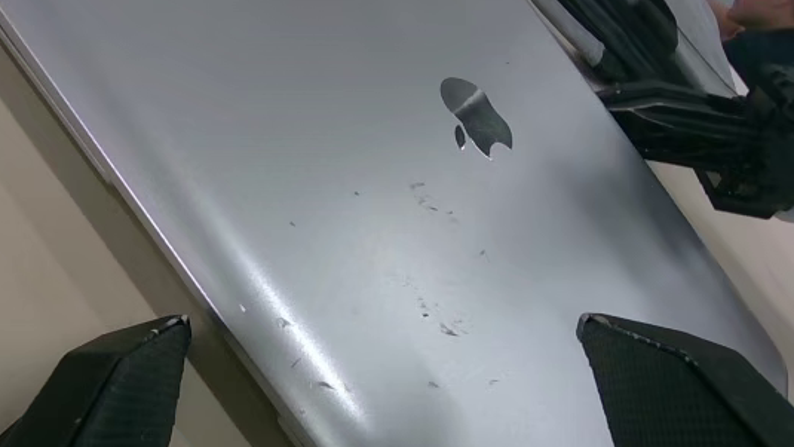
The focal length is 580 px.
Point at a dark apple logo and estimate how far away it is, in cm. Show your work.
Position in the image: (463, 97)
Edges: (454, 78), (491, 151)
Apparent size = sqrt((491 - 454)^2 + (151 - 78)^2) = 82 px
Physical size: about 2.3 cm
Distance from the camera = focal length * physical size / apparent size = 580 * 2.3 / 82 = 16.3 cm
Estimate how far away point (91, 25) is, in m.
0.104
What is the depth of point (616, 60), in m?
0.343
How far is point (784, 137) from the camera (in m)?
0.232
